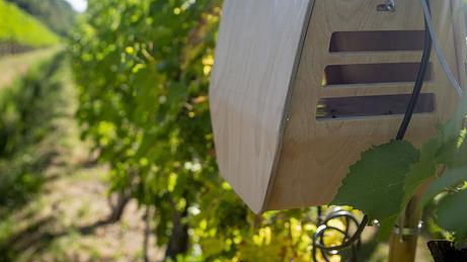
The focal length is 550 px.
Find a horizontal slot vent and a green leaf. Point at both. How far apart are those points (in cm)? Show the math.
Horizontal slot vent: at (371, 106), depth ~ 71.6 cm
Green leaf: at (379, 182), depth ~ 57.7 cm
Gap in the image plane ~ 8.5 cm
Depth gap = 71.6 - 57.7 = 13.9 cm
Straight-line distance = sqrt(gap in the image plane**2 + depth gap**2) = sqrt(8.5**2 + 13.9**2) = 16.3 cm
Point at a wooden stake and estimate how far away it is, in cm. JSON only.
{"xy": [404, 249], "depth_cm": 90.8}
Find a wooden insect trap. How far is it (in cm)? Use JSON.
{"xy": [331, 62], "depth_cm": 66.5}
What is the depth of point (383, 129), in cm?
68.5
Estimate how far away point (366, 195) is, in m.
0.577
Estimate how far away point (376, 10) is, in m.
0.663
